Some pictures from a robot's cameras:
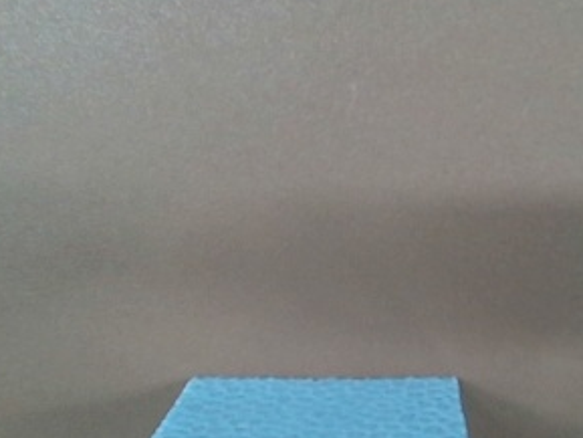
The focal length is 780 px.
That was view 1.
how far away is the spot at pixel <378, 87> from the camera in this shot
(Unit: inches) 6.4in
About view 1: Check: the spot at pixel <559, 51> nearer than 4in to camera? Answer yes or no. no
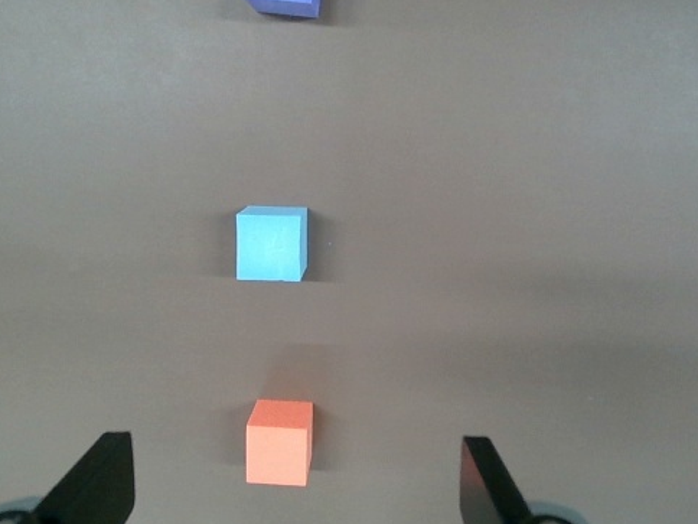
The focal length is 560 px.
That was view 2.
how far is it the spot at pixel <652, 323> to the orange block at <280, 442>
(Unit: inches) 15.6in
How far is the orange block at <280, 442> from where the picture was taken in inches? 21.8in
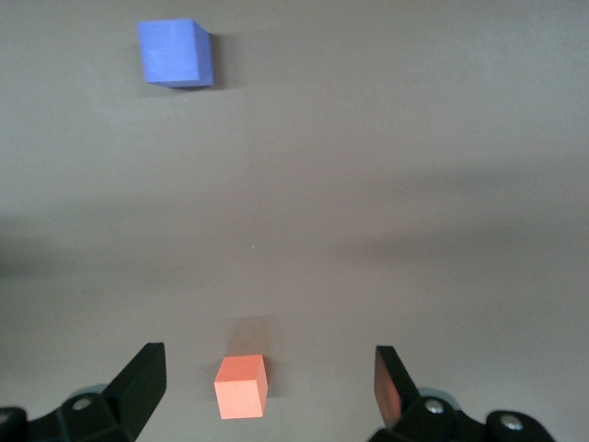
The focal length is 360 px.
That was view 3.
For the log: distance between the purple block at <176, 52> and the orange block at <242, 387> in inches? 16.9in
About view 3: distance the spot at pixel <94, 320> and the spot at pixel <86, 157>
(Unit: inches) 9.8in
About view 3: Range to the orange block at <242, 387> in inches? 19.5in
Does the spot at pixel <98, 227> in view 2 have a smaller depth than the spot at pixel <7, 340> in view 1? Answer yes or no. no
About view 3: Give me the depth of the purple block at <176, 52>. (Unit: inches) 14.8in
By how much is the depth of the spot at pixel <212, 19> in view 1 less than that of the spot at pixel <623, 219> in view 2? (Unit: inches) 15.3in
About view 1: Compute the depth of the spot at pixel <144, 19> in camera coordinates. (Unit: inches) 6.6in
